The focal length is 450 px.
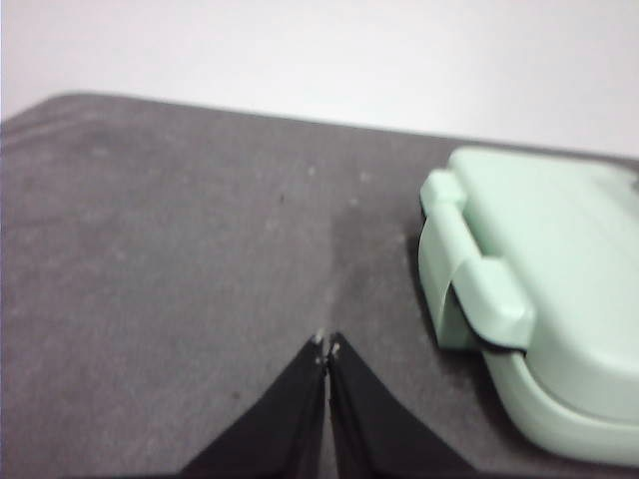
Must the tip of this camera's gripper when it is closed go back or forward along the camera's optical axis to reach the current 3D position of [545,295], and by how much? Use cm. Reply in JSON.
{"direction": "forward", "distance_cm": 10.2}

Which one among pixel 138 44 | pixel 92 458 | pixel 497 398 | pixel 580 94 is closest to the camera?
pixel 92 458

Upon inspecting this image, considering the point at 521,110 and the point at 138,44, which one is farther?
the point at 521,110

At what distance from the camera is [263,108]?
2.265 ft

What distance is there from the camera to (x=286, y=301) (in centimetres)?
33.1

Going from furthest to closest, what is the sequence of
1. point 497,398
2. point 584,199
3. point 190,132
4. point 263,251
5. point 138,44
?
1. point 138,44
2. point 190,132
3. point 263,251
4. point 584,199
5. point 497,398

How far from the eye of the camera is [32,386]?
0.808ft

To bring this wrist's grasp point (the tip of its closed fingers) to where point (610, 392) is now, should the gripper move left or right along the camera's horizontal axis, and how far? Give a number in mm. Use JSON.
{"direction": "right", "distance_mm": 120}

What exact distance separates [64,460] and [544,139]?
2.427 feet

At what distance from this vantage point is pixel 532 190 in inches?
13.06

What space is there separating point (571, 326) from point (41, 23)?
736 millimetres

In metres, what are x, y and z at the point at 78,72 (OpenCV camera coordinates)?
(-0.359, -0.242, 0.658)

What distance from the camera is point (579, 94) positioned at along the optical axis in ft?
2.25

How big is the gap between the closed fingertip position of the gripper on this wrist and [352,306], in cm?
21.4

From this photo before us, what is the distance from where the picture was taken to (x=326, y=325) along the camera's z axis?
0.31 meters

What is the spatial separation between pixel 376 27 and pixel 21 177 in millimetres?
475

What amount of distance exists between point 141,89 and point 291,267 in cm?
46.2

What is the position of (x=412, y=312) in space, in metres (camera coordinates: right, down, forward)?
(0.064, 0.054, 0.337)

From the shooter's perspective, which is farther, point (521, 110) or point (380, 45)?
point (521, 110)

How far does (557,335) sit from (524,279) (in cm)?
3.9

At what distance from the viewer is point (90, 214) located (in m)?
0.40

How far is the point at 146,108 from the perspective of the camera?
2.160 ft

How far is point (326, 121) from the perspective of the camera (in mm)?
702

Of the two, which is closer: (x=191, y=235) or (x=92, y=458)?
(x=92, y=458)

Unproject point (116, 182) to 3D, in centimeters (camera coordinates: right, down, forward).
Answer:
(-21.1, -5.8, 45.7)

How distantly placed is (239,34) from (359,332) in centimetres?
50.0

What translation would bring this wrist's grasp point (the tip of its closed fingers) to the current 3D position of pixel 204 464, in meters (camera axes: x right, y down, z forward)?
(-0.019, 0.004, -0.054)
